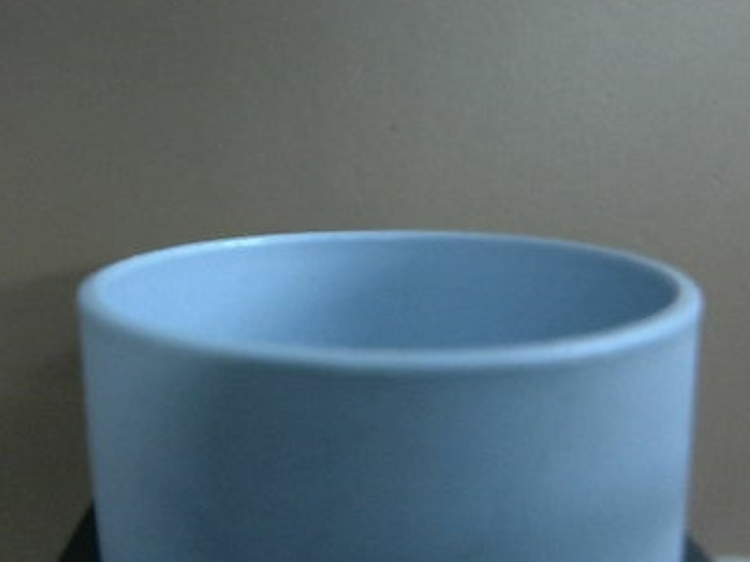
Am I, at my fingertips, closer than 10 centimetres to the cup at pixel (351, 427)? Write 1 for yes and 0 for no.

1

